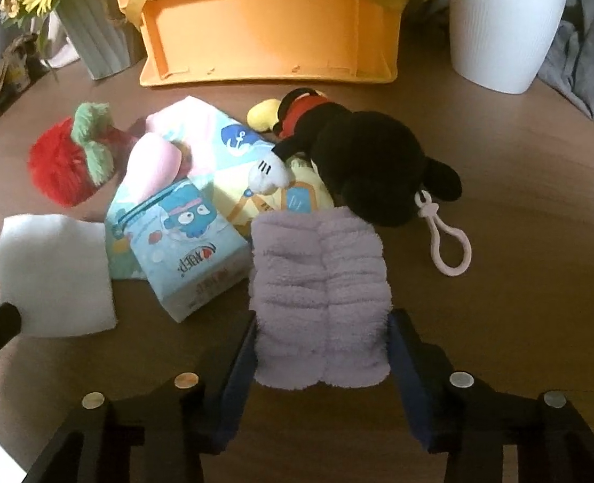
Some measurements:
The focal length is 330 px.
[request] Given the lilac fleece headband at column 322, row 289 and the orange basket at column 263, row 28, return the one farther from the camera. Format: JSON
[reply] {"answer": "orange basket"}
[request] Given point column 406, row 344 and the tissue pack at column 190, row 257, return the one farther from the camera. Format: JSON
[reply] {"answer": "tissue pack at column 190, row 257"}
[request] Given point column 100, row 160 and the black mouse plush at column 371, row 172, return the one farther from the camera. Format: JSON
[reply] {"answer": "point column 100, row 160"}
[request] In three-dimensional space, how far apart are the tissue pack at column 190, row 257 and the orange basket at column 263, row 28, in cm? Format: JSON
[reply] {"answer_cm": 24.0}
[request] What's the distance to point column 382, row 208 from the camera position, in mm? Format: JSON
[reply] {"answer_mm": 155}
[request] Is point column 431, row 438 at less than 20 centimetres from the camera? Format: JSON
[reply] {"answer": true}
